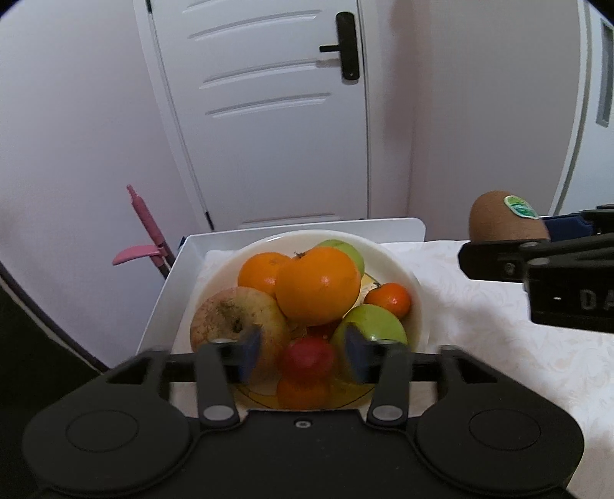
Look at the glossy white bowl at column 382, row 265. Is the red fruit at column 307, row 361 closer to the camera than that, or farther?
closer
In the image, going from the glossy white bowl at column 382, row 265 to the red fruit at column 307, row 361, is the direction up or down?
down
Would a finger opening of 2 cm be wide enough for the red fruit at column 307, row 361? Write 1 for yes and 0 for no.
0
